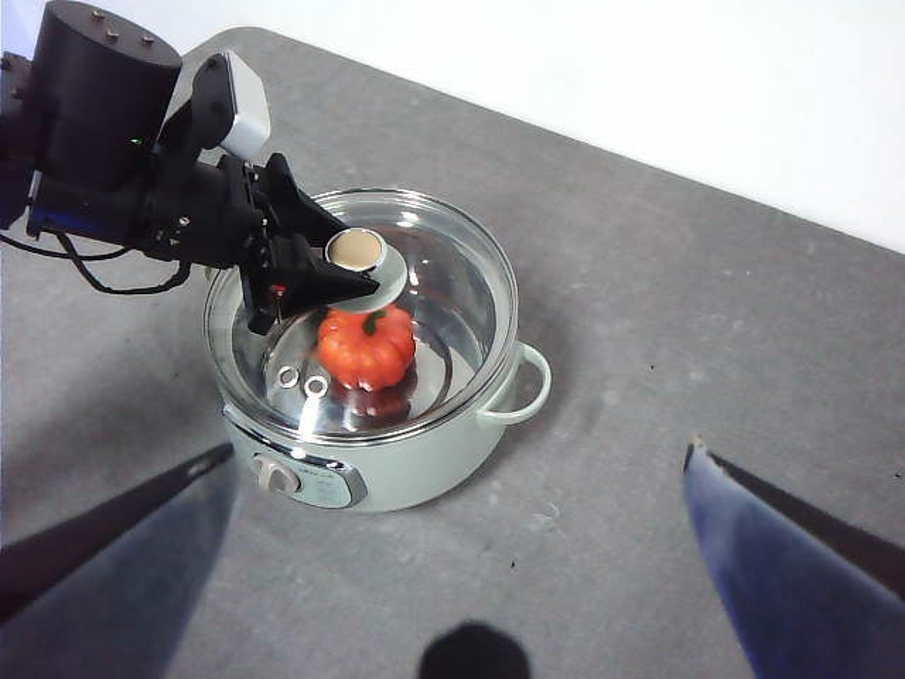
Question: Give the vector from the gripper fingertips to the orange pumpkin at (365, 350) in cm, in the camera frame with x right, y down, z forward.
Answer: (-7.9, -1.6, 37.6)

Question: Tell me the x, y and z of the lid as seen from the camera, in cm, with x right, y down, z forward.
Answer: (-0.6, -3.7, 56.7)

